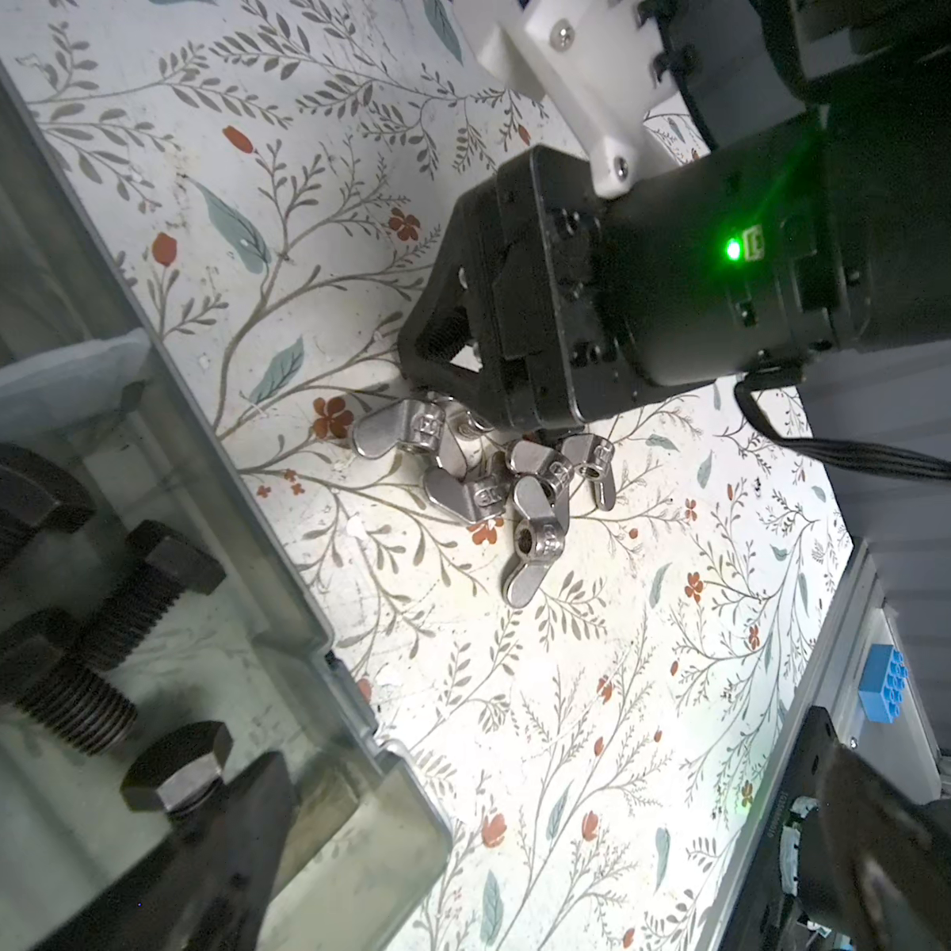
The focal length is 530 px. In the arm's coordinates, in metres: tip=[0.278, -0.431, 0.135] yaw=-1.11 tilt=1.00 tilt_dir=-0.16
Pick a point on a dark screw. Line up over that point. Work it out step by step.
Dark screw: at (28, 497)
Spot straight below the gripper: (370, 736)
Gap right in the picture ≈ -0.078 m
Gap up in the picture ≈ 0.052 m
Picture right, in the arm's axes = (cos(yaw), sin(yaw)) = (cos(-1.11), sin(-1.11)) = (0.445, -0.896)
Picture up, in the arm's axes = (-sin(yaw), cos(yaw)) = (0.896, 0.445)
Move = gap right * picture right + gap up * picture up = -0.078 * (0.445, -0.896) + 0.052 * (0.896, 0.445) = (0.012, 0.093) m
Goal = tip + move = (0.278, -0.431) + (0.012, 0.093) = (0.290, -0.338) m
Distance to move = sqrt(0.012^2 + 0.093^2) = 0.094 m
Already lined up (within 0.02 m)? 0.094 >= 0.02, so no
